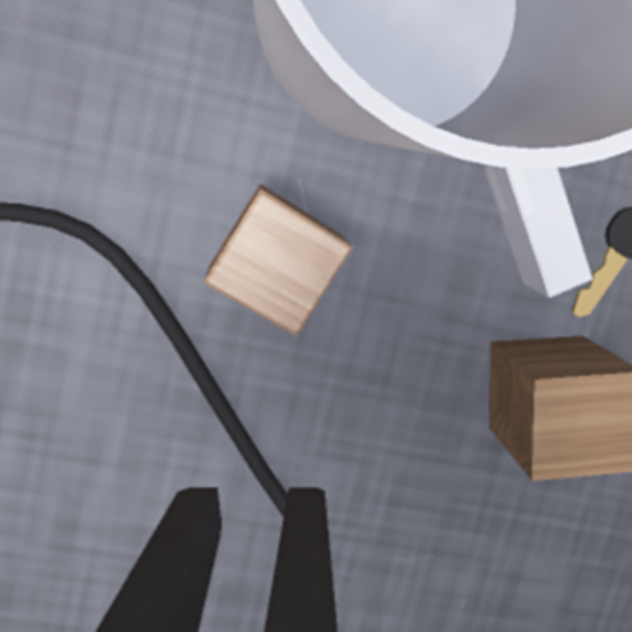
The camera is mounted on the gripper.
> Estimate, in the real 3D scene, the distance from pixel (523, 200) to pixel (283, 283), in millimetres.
83
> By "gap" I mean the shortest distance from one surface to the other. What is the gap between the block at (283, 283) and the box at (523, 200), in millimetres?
56
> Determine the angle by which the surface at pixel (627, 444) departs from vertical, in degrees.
90
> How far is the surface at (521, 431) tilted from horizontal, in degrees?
90
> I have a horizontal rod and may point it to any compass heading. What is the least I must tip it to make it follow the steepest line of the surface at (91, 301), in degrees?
0
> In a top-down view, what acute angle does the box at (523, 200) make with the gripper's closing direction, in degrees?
69
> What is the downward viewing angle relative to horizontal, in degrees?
75
